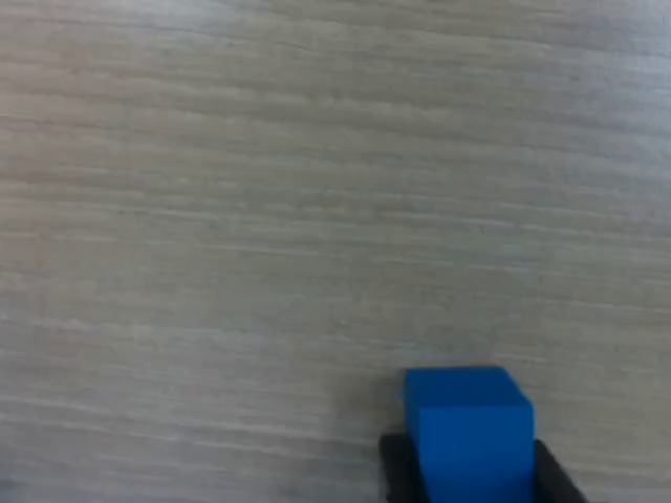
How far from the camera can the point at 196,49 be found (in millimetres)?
149

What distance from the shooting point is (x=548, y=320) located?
16.3 centimetres

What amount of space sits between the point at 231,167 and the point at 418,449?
0.08 m

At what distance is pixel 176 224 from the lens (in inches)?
6.18

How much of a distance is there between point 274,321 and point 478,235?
0.06m

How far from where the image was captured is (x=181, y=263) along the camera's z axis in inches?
6.26

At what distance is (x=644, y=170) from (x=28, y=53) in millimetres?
147

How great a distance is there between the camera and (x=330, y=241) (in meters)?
0.16

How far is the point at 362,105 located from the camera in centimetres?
15.2

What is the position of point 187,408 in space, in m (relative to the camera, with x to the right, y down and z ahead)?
(-0.038, 0.040, 0.166)

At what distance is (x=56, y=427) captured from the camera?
0.17 metres

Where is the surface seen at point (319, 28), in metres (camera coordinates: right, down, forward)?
(-0.004, -0.052, 0.149)

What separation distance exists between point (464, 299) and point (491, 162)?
1.36 inches

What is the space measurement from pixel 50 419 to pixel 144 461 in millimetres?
26

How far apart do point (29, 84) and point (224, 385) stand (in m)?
0.09

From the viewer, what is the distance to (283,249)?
0.521ft

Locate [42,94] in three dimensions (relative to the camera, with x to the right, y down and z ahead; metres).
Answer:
(-0.068, -0.037, 0.151)

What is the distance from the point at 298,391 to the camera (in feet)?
0.54
